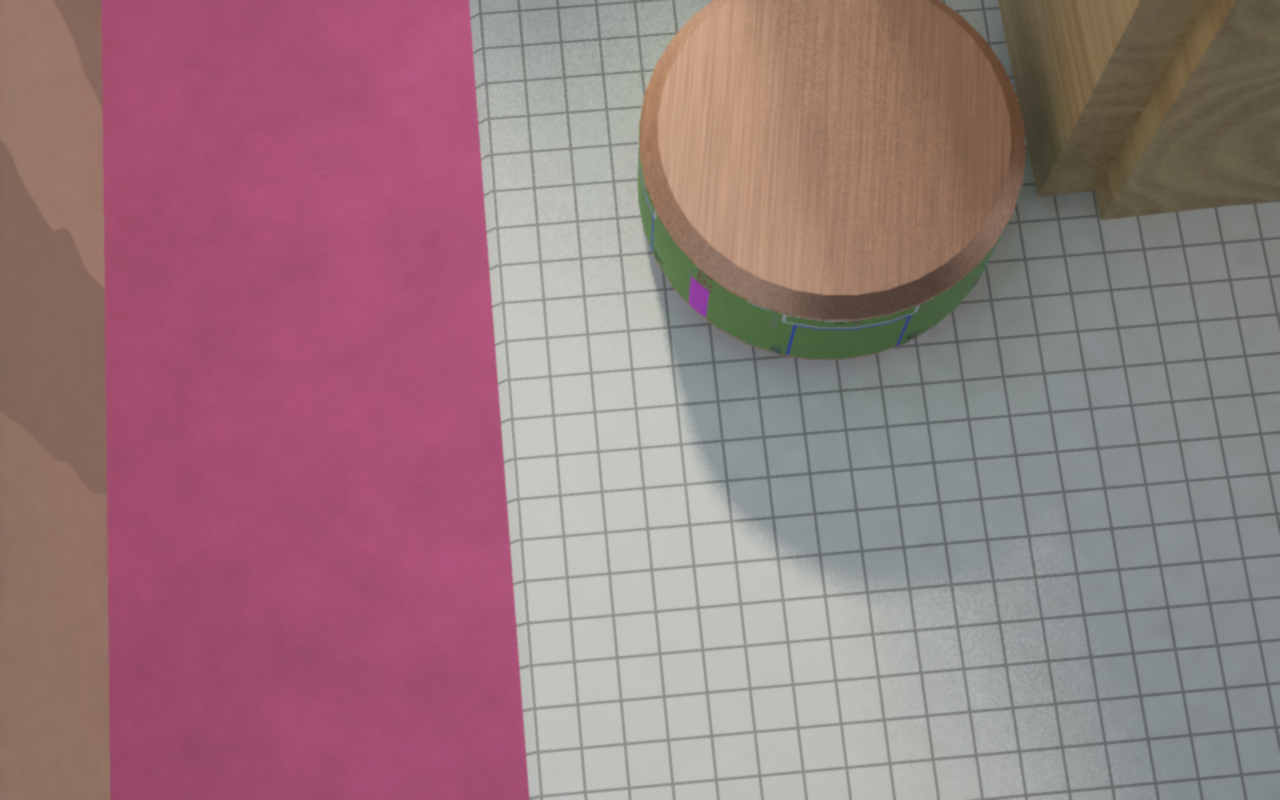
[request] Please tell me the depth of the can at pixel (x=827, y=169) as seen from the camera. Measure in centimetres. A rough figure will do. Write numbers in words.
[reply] forty-one centimetres
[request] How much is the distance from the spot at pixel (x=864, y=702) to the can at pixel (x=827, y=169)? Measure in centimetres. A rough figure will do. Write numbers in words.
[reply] twelve centimetres
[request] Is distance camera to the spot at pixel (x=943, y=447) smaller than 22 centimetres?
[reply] no
